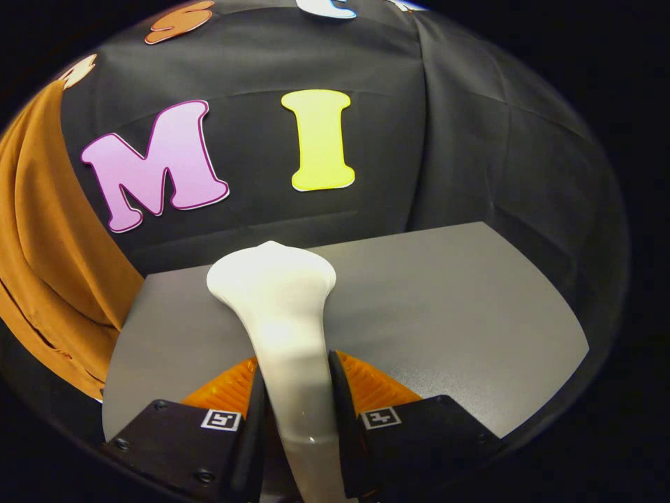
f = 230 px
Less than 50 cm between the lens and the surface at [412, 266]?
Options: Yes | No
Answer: Yes
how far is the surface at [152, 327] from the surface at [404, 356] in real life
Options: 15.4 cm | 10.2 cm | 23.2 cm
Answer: 23.2 cm
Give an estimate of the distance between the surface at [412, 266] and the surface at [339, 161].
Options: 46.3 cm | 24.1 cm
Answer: 46.3 cm
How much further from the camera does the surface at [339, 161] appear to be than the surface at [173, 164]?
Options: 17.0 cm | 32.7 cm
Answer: 17.0 cm
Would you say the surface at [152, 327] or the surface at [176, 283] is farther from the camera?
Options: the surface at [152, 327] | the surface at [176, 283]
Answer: the surface at [176, 283]
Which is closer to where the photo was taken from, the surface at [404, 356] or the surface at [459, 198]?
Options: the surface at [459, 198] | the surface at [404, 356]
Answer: the surface at [404, 356]
